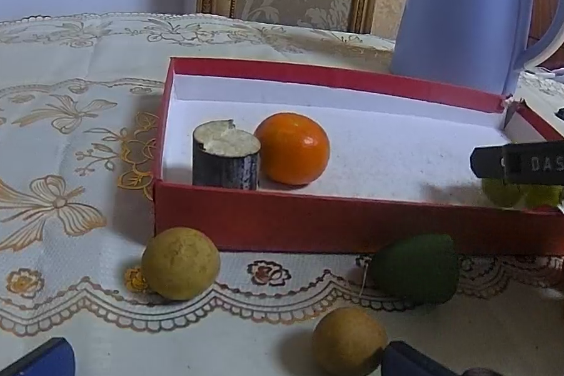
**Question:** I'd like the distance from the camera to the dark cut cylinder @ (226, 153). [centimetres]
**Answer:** 22.0 centimetres

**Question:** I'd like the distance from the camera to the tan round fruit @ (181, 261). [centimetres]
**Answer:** 17.1 centimetres

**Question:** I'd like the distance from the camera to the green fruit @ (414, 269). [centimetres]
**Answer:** 18.2 centimetres

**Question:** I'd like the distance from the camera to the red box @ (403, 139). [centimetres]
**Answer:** 33.0 centimetres

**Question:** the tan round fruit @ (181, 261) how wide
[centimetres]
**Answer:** 2.9 centimetres

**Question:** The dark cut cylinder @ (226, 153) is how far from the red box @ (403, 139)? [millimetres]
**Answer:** 176 millimetres

